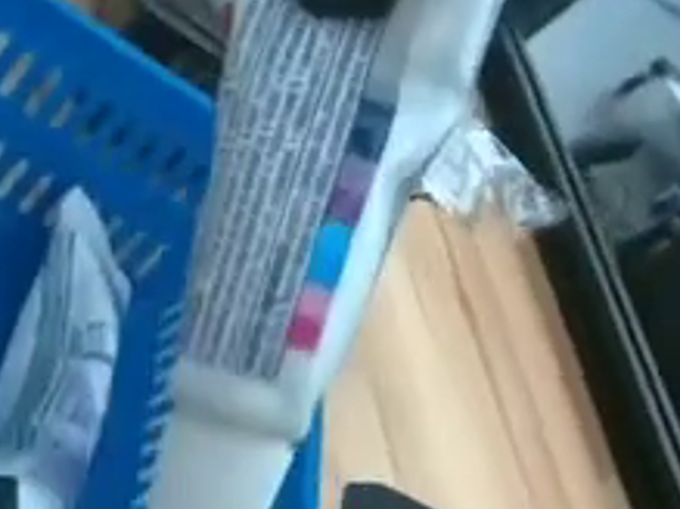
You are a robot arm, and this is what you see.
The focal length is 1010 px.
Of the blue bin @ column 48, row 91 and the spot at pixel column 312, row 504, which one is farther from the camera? blue bin @ column 48, row 91
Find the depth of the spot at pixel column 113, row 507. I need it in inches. 8.7
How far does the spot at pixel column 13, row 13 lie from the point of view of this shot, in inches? 8.3
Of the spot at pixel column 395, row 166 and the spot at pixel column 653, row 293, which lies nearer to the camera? spot at pixel column 395, row 166
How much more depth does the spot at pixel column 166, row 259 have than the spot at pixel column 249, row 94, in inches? 4.9
